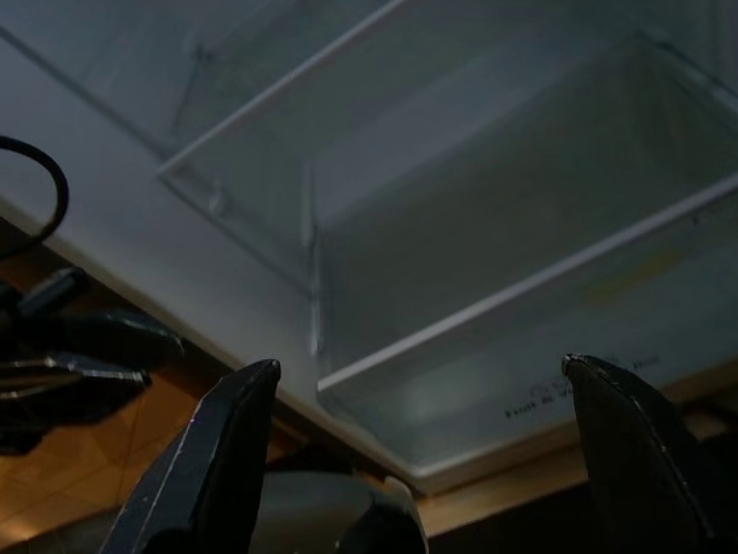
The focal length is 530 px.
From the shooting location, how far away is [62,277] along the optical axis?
267mm

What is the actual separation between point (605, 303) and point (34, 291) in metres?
0.383

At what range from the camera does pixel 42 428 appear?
9.48 inches

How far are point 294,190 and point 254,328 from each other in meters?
0.245

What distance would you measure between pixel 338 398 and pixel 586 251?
0.812 ft

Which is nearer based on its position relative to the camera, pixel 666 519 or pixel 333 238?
pixel 666 519

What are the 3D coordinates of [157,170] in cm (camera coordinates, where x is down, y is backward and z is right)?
(-9.5, -47.8, -18.9)

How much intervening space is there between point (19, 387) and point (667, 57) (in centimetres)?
57.2

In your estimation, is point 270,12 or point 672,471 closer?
point 672,471

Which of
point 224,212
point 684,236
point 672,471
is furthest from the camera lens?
point 224,212

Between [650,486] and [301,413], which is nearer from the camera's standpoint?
[650,486]

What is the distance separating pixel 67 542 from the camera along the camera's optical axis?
1.018 ft

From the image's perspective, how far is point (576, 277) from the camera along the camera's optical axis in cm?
39.9

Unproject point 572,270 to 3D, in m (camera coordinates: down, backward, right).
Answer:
(-0.005, -0.395, 0.152)

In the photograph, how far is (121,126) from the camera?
0.471 meters

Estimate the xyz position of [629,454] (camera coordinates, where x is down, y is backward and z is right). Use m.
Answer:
(0.027, -0.081, 0.040)

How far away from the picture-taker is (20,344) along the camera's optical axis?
236mm

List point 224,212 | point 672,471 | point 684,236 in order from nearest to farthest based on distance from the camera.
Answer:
point 672,471 → point 684,236 → point 224,212

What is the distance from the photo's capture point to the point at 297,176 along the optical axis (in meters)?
0.687

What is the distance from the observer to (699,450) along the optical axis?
7.3 cm

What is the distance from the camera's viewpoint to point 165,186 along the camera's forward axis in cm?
47.8

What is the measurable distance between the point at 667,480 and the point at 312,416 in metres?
0.443

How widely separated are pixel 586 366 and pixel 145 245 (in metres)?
0.389
